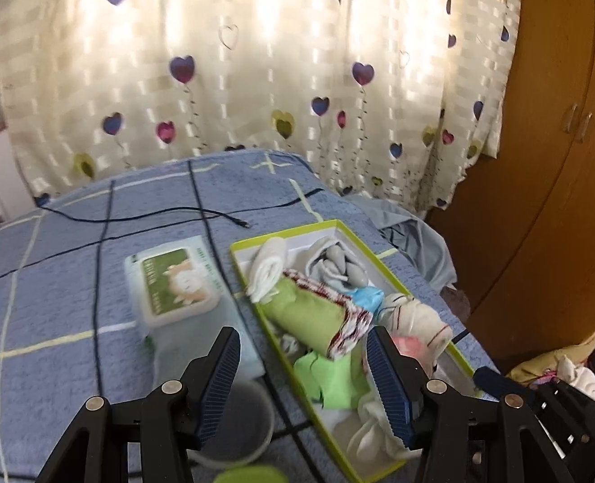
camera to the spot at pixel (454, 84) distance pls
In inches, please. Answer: About 24.1in
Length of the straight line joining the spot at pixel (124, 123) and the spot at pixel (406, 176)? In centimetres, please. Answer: About 75.9cm
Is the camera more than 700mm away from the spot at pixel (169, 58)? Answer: No
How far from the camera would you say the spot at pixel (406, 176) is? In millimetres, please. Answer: About 791mm
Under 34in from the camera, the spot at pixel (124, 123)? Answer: Yes
